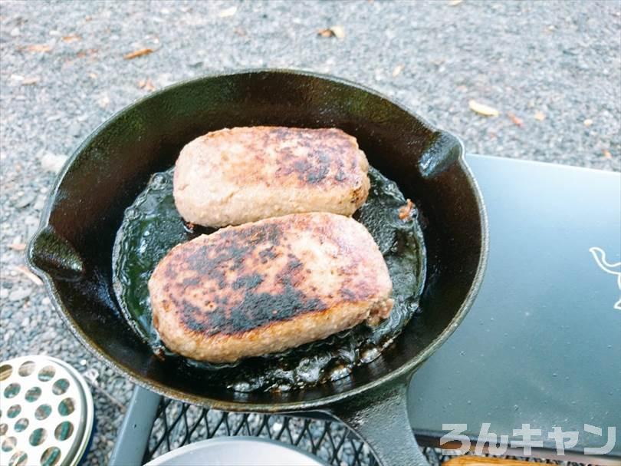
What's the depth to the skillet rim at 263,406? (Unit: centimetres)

The camera is 32.5 centimetres from the skillet rim at 263,406.

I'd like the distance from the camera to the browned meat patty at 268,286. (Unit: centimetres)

Somewhere near 36.3 centimetres.

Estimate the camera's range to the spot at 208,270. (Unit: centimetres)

That's 36.9 centimetres.

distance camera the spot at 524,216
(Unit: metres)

Close to 0.451 metres.

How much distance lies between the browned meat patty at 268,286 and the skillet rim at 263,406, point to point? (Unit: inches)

Just about 2.4 inches.

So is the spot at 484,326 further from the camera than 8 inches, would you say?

yes

